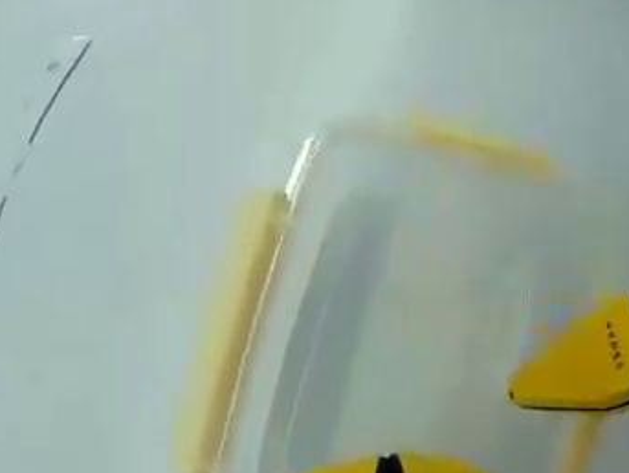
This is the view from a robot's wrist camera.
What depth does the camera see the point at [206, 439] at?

About 19.8 cm.

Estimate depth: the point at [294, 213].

About 22.9 cm.

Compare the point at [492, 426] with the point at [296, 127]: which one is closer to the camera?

The point at [492, 426].

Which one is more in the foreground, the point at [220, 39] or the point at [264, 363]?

The point at [264, 363].

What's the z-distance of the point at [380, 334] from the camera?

About 20.3 cm.

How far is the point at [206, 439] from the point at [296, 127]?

About 19.9 cm.

